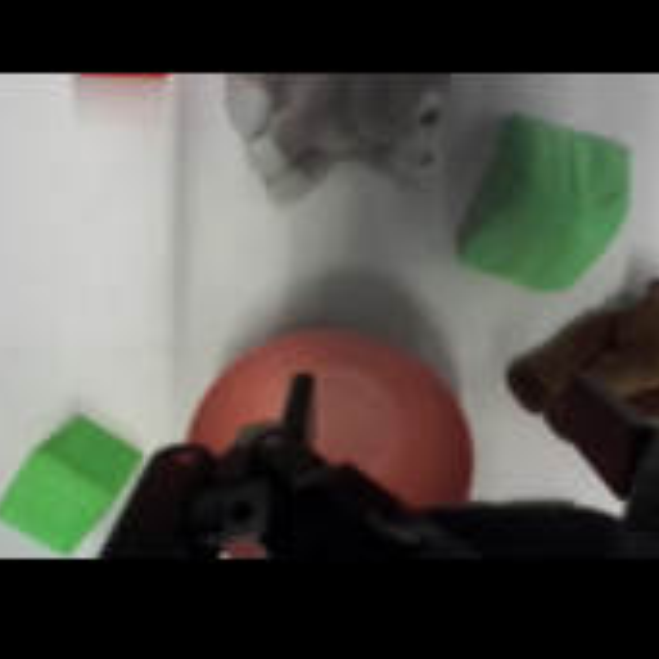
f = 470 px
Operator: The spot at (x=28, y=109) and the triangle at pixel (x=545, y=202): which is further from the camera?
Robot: the spot at (x=28, y=109)
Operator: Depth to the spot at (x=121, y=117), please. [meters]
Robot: 0.305 m
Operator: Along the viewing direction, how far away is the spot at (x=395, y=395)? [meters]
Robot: 0.324 m
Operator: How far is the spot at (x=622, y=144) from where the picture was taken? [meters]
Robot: 0.286 m
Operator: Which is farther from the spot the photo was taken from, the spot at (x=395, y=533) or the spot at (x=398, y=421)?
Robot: the spot at (x=398, y=421)
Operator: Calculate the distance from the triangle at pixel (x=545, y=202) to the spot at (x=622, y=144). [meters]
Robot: 0.089 m
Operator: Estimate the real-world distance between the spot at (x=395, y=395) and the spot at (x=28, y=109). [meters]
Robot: 0.302 m
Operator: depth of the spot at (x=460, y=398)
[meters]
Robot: 0.333 m
